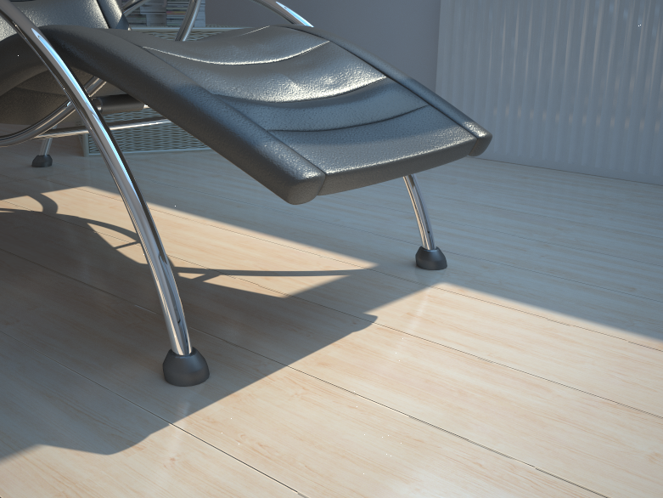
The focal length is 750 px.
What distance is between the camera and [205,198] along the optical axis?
94.3 inches

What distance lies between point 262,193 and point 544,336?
1.27 meters

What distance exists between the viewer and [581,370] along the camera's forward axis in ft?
4.26

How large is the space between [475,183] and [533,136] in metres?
0.45

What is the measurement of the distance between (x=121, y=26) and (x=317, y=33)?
2.55 feet

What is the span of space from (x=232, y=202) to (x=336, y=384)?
1.22 metres

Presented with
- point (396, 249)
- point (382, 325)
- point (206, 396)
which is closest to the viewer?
point (206, 396)

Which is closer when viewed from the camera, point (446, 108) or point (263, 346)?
point (263, 346)

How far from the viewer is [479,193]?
2541mm

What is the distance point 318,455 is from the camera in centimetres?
104

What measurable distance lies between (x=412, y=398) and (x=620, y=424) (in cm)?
31

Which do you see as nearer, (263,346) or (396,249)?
(263,346)

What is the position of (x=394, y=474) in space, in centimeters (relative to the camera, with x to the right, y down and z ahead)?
(8, 29, 100)

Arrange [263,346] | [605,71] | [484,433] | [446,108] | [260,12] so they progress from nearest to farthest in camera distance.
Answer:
[484,433] < [263,346] < [446,108] < [605,71] < [260,12]

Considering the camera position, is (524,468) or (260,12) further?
(260,12)

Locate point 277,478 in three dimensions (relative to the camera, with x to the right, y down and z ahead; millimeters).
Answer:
(-70, 295, 983)

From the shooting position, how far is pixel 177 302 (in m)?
1.22

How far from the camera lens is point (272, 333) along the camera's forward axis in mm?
1413

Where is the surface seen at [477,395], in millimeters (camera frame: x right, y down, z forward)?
(231, 231, 1207)

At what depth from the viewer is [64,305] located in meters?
1.52

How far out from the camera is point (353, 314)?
4.96 feet

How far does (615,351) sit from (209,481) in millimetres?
788

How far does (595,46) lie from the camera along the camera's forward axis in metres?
2.74
